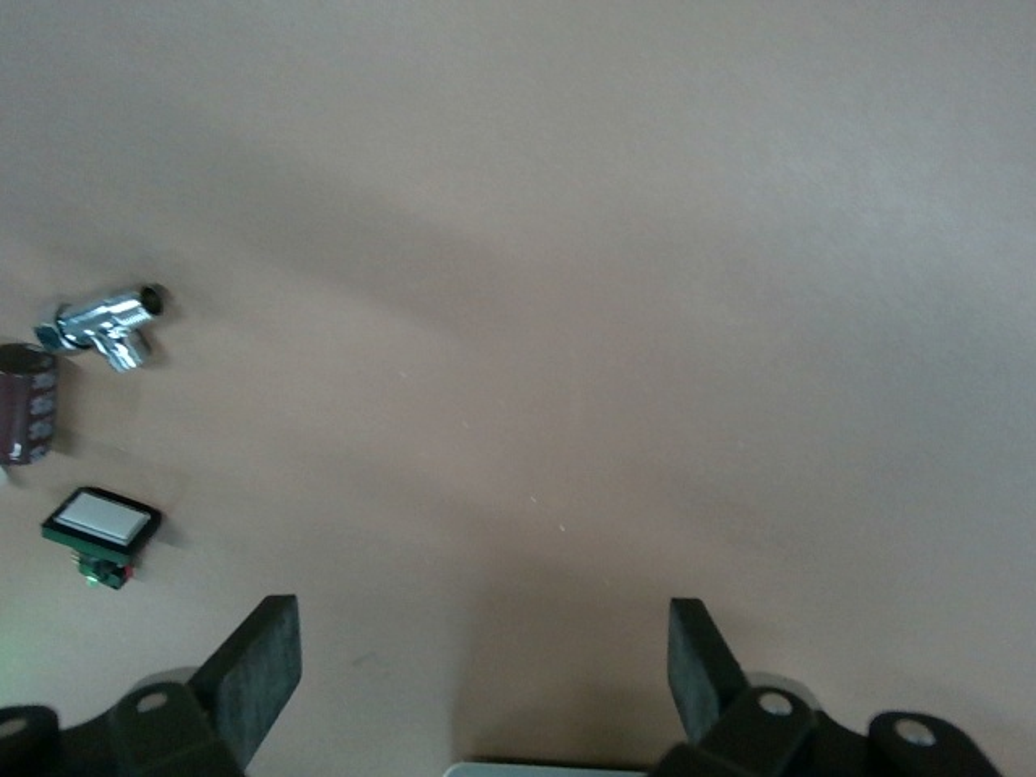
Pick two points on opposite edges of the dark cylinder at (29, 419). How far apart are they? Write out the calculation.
Actual size ≈ 6.6 cm
Edges: (29, 343), (29, 463)
Size in pixels = 463 - 343 = 120 px
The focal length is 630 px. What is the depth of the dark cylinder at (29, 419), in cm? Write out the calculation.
Distance = focal length * actual size / size in pixels = 630 * 6.6 / 120 = 34.6 cm
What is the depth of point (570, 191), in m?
0.281
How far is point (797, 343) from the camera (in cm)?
30.5
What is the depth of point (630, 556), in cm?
36.7
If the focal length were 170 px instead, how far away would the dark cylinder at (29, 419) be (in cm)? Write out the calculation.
Distance = focal length * actual size / size in pixels = 170 * 6.6 / 120 = 9.3 cm
